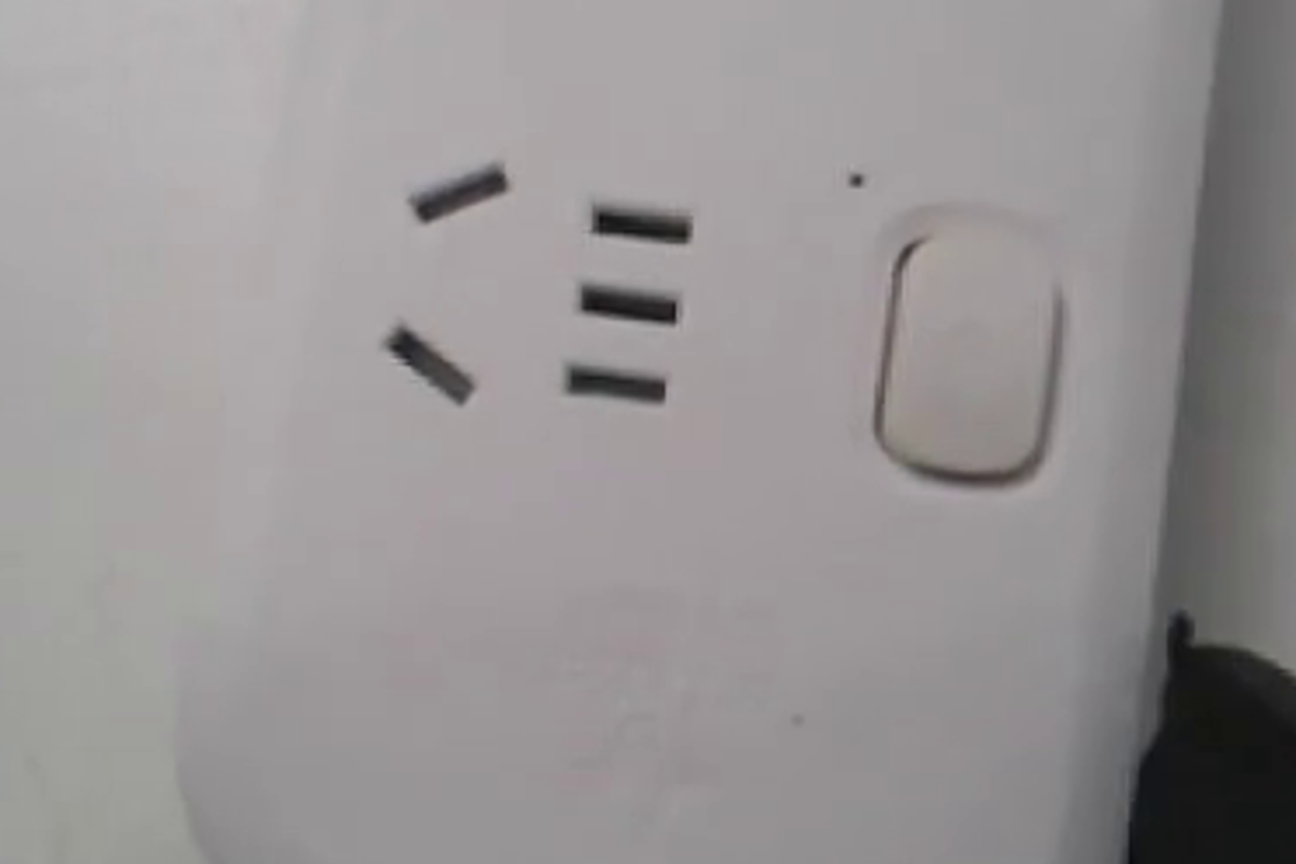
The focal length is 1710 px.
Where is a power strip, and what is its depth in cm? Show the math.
Location: (674, 639)
Opposite edges: (268, 253), (1179, 349)
Span in the image = sqrt((1179 - 268)^2 + (349 - 253)^2) = 916 px
Real span: about 6.8 cm
Depth = focal length * real span / span in the image = 1710 * 6.8 / 916 = 12.7 cm
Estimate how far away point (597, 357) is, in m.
0.13
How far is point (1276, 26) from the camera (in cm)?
16.0
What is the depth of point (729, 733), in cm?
12.1
